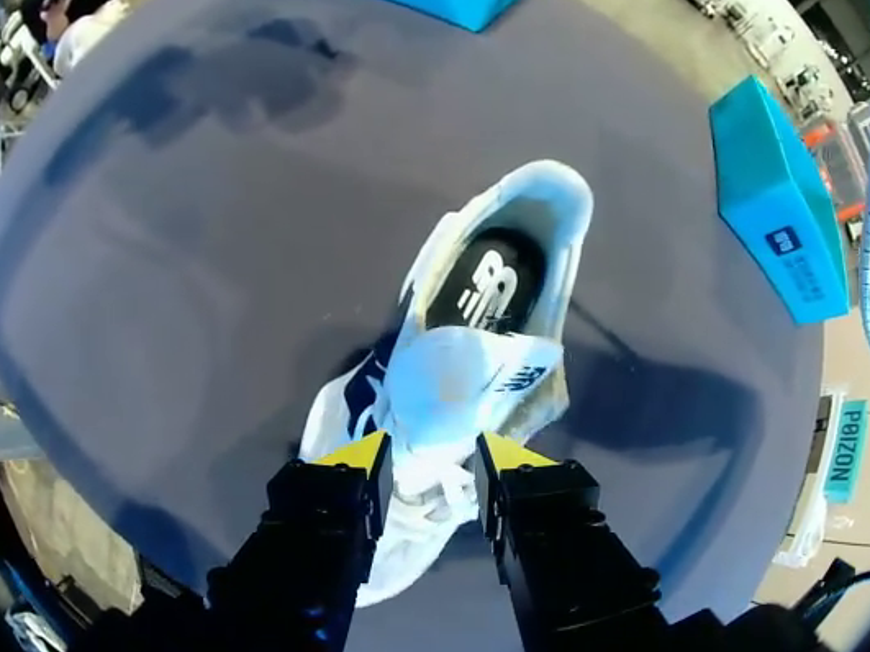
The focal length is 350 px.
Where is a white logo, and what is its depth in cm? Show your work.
Location: (495, 280)
Edge pixels: (474, 284), (508, 304)
Size in the image = √((508 − 474)² + (304 − 284)²) = 39 px
Real size ≈ 2.5 cm
Depth = focal length × real size / size in the image = 350 × 2.5 / 39 = 22.4 cm
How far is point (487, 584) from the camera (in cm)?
21.7
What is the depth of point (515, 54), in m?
0.322
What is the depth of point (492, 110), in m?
0.295
